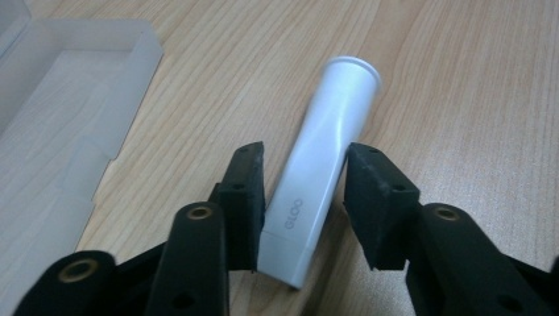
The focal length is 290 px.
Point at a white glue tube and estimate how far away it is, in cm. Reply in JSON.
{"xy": [350, 83], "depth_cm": 10.9}
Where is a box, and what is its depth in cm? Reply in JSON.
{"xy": [78, 63], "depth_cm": 16.9}
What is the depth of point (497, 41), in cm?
15.1
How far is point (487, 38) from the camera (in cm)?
15.2
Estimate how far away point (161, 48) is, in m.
0.163
